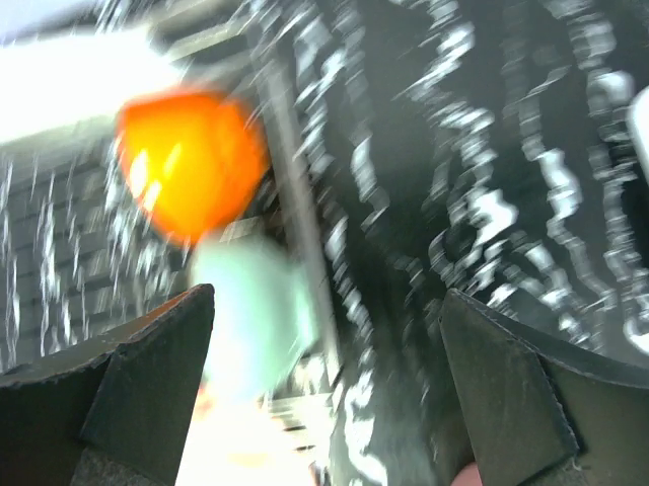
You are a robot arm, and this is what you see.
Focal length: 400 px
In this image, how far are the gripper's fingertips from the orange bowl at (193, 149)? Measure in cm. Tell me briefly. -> 14.5 centimeters in a straight line.
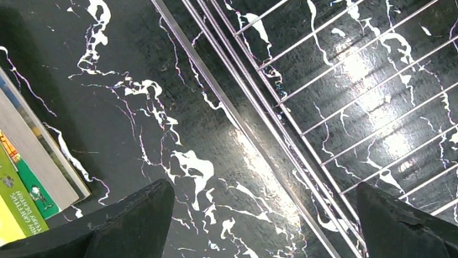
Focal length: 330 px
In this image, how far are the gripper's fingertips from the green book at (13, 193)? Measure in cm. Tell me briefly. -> 21.5 centimeters in a straight line.
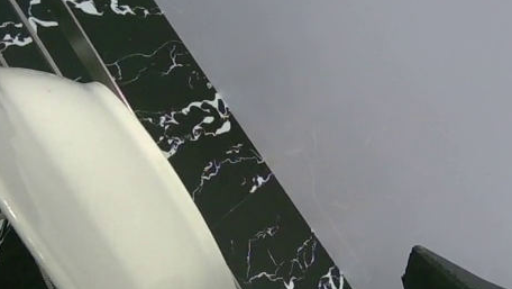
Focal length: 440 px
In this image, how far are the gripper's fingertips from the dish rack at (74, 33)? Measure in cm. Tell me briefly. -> 29.4 centimeters in a straight line.
